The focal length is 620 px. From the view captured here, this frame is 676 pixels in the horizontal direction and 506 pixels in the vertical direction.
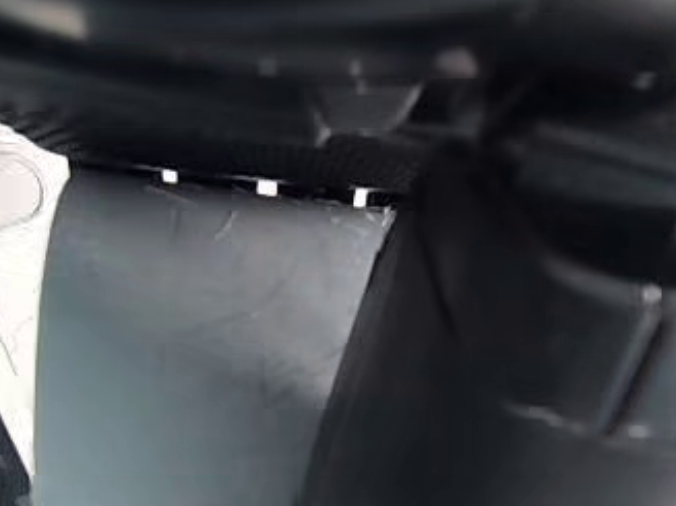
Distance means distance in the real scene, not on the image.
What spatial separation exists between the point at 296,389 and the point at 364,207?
33 mm

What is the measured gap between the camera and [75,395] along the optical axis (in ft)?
0.276

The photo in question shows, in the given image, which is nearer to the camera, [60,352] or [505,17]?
[505,17]

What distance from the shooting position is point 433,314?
2.17 inches

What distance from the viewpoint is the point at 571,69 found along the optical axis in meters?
0.053

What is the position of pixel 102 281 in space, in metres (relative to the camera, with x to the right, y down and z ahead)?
(-0.033, 0.004, 0.088)

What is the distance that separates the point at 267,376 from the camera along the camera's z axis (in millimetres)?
86

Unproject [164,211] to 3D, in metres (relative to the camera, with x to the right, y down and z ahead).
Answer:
(-0.026, -0.006, 0.094)

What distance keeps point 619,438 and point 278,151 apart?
0.175 ft

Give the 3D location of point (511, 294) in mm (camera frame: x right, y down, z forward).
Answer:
(14, 3, 50)

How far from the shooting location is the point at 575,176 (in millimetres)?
53

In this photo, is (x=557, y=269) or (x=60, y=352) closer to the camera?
(x=557, y=269)

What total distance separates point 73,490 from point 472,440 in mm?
59

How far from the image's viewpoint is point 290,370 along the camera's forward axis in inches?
3.42

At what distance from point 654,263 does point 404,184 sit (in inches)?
2.17

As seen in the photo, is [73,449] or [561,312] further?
[73,449]

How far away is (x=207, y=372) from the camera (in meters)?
0.086

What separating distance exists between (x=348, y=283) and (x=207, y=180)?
2.7 cm

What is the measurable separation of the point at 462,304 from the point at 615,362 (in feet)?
0.041

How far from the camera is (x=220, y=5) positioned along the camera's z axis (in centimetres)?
4.8

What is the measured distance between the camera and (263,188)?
0.325ft
